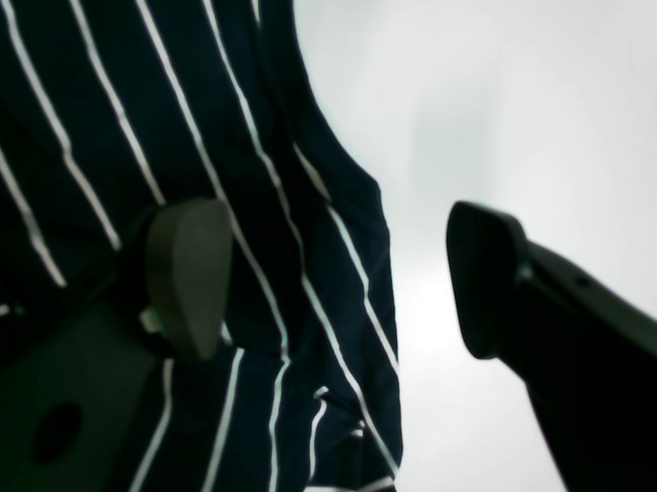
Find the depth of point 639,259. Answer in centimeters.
22.3 centimeters, roughly.

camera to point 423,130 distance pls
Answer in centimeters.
Around 18.8 centimeters.

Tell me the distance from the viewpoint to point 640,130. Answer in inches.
It's roughly 8.5 inches from the lens.

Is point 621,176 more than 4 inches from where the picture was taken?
Yes.

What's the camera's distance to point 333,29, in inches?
About 6.9 inches.

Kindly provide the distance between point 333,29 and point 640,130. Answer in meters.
Looks like 0.189 meters.

